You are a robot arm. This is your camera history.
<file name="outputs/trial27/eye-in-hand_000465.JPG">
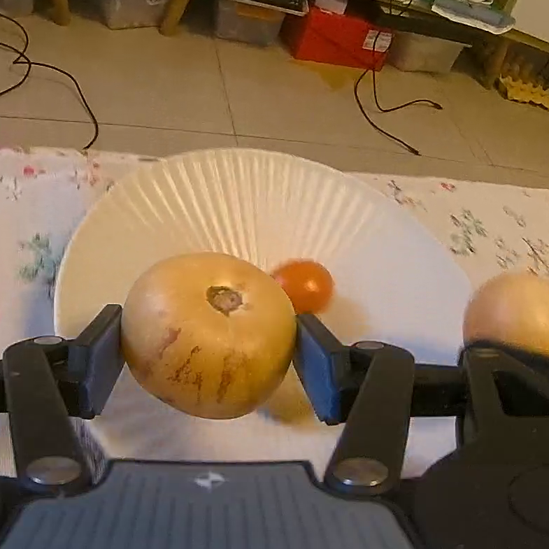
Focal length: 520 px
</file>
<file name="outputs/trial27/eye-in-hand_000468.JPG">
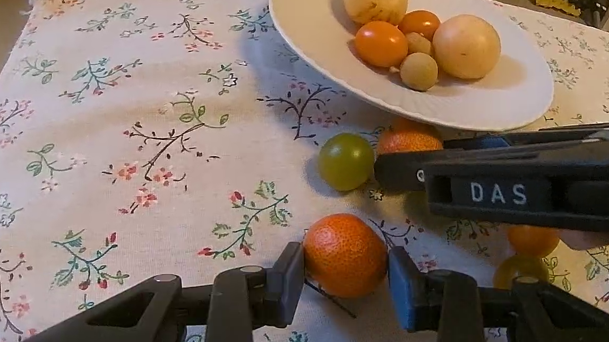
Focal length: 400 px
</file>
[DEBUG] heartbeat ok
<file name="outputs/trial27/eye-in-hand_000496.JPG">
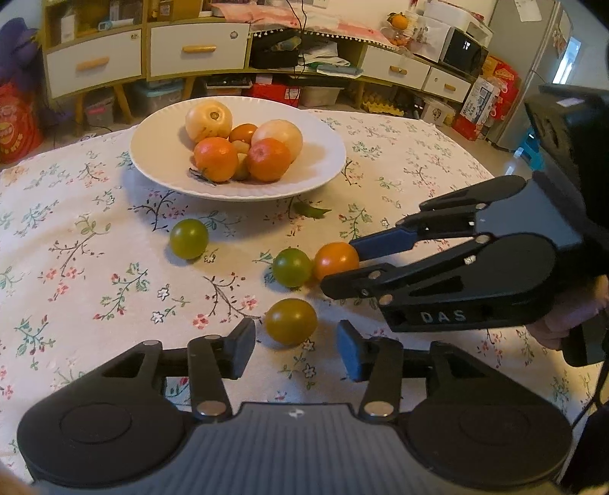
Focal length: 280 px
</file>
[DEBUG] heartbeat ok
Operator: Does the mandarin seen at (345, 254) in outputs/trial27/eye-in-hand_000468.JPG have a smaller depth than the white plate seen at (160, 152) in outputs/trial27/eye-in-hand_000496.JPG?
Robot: yes
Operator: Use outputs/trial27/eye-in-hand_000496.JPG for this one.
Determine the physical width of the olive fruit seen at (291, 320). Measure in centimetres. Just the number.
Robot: 3.1
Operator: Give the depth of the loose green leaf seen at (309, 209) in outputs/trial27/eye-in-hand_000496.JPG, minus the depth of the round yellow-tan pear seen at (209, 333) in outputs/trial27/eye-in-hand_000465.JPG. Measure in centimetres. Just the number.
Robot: 13.0
